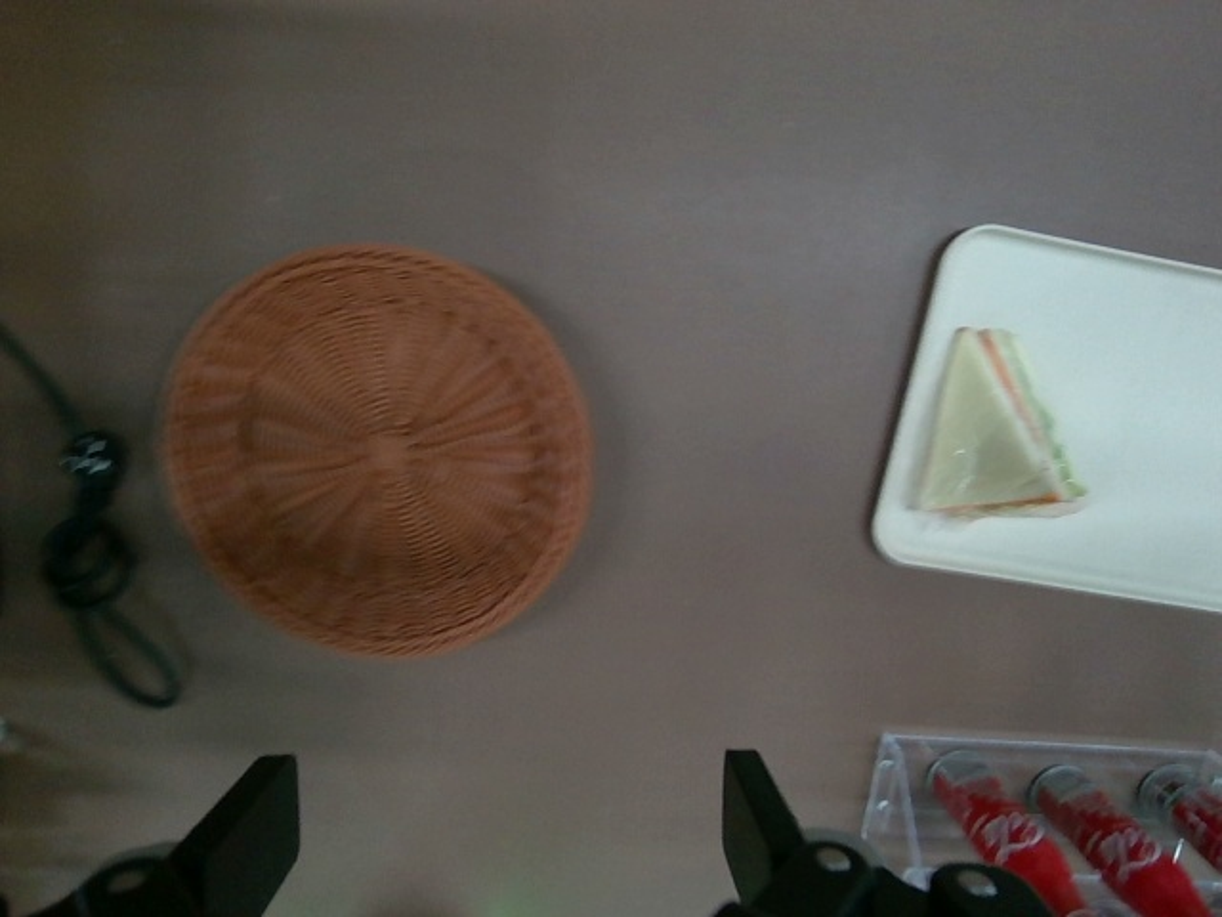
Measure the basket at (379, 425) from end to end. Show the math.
True size ≈ 29.4 cm
Endpoints: (165, 451), (590, 451)
Size in pixels = 590 − 165 = 425 px
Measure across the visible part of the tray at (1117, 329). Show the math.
True size ≈ 26.7 cm
Endpoints: (1044, 583), (1095, 245)
Size in pixels = √((1095 − 1044)² + (583 − 245)²) = 342 px
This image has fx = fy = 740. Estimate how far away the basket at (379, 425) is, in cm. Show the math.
Depth = focal length × true size / size in pixels = 740 × 29.4 / 425 = 51.2 cm
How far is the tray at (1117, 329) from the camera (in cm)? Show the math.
Depth = focal length × true size / size in pixels = 740 × 26.7 / 342 = 57.8 cm
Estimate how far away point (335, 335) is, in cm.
52.5
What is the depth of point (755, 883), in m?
0.120
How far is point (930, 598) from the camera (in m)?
0.609
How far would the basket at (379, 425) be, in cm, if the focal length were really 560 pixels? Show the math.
Depth = focal length × true size / size in pixels = 560 × 29.4 / 425 = 38.7 cm
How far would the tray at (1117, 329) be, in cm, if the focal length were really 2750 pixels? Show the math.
Depth = focal length × true size / size in pixels = 2750 × 26.7 / 342 = 214.7 cm
